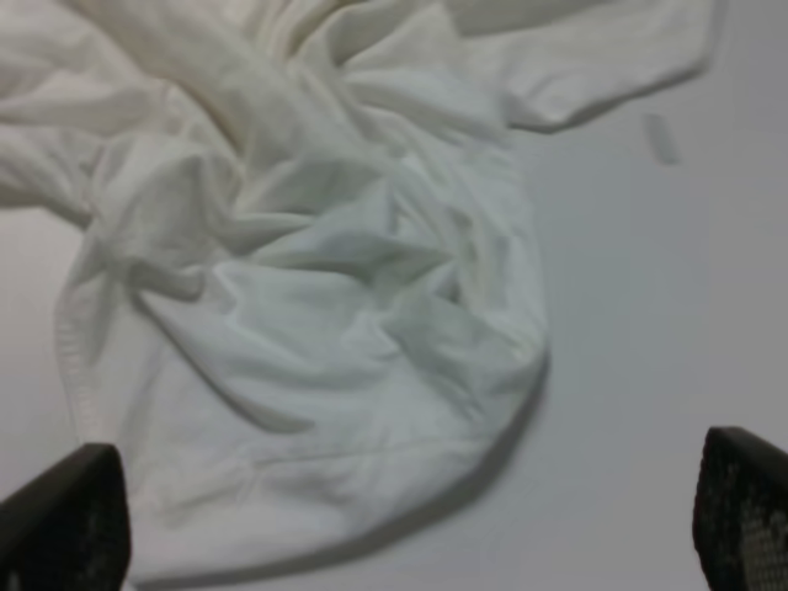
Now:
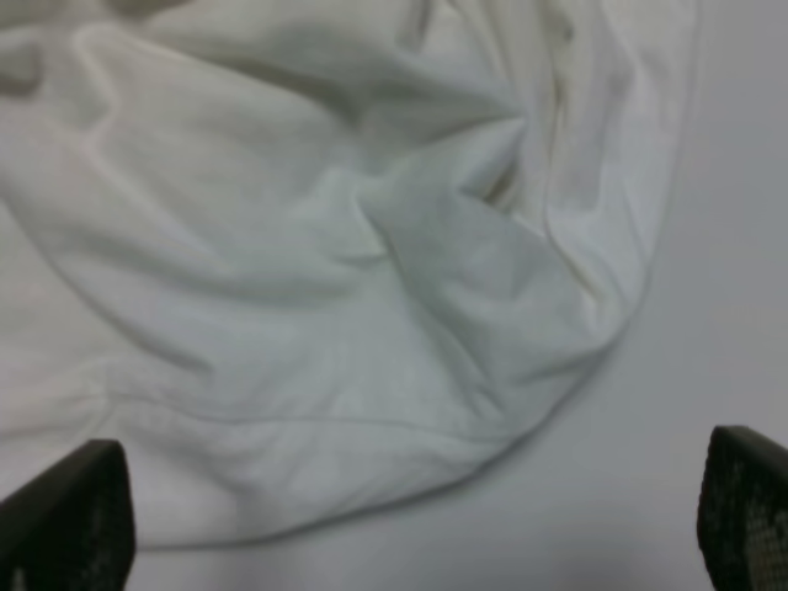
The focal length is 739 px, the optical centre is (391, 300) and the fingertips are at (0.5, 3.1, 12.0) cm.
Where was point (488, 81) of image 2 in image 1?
[433, 245]
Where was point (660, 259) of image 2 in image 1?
[549, 323]
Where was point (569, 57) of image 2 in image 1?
[471, 233]
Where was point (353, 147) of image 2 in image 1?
[371, 296]
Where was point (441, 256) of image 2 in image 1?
[431, 331]
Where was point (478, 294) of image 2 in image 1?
[456, 347]
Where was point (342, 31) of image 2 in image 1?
[357, 235]
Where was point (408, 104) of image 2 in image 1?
[395, 265]
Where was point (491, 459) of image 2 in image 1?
[489, 453]
